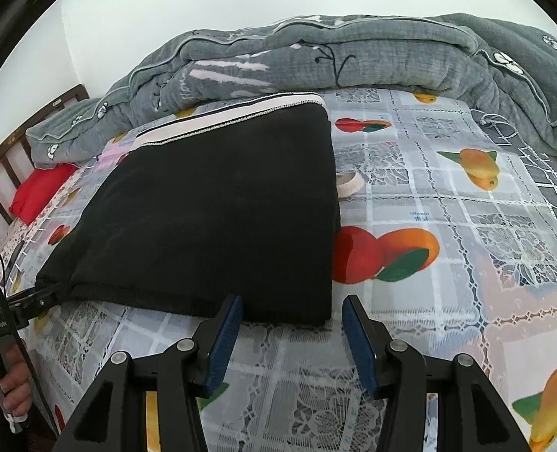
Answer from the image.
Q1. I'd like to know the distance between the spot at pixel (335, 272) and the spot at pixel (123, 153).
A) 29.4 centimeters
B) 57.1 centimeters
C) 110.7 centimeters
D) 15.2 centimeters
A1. B

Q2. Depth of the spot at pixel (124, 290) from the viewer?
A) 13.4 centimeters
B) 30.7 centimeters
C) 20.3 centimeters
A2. A

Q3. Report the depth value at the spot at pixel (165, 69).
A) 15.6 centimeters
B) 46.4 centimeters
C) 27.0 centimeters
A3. B

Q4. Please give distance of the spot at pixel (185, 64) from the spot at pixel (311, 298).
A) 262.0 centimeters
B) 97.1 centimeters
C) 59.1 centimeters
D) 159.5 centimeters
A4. C

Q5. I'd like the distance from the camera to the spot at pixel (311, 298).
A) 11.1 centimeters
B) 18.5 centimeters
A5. A

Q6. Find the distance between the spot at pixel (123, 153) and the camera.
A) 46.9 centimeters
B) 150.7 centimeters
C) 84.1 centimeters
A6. A

